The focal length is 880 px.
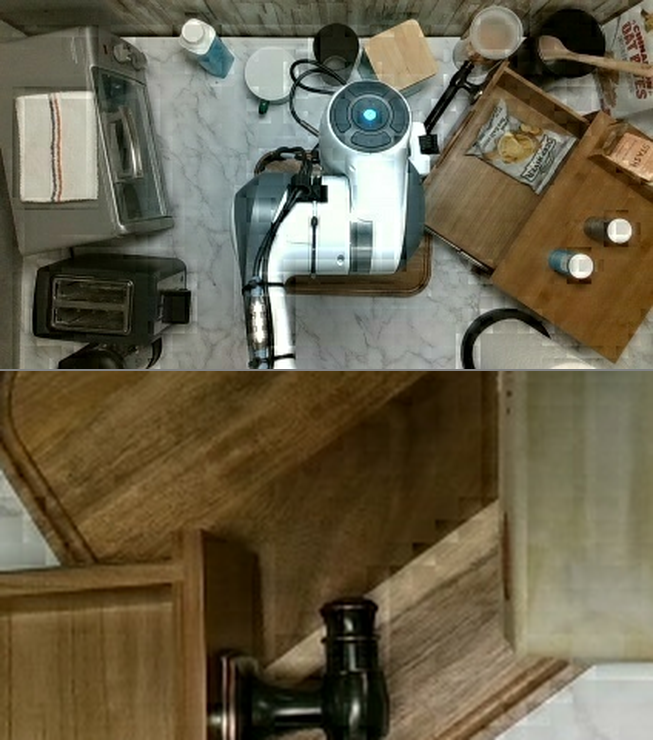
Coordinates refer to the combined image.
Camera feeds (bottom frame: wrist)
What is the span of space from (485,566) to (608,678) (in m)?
0.082

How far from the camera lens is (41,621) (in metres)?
0.448

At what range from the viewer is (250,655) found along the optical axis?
16.45 inches

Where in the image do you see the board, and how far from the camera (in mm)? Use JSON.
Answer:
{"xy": [225, 380], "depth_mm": 455}

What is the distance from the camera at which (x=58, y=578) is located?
39.2cm

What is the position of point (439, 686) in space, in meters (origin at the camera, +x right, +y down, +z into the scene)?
(0.055, 0.064, 0.430)

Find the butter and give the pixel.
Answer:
(591,484)

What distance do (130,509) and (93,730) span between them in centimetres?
10.7

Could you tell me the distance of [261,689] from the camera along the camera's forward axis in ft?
1.234

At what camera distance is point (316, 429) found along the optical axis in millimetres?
446

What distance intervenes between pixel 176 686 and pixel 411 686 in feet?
0.405

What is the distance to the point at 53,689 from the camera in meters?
0.444

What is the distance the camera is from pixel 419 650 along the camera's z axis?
16.99 inches

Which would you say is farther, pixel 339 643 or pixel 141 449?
pixel 141 449

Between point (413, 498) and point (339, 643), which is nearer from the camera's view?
point (339, 643)

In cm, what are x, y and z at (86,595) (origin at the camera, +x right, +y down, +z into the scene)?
(-11.0, 1.8, 42.6)

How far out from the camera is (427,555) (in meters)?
0.433

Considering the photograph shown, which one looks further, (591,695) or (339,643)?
(591,695)
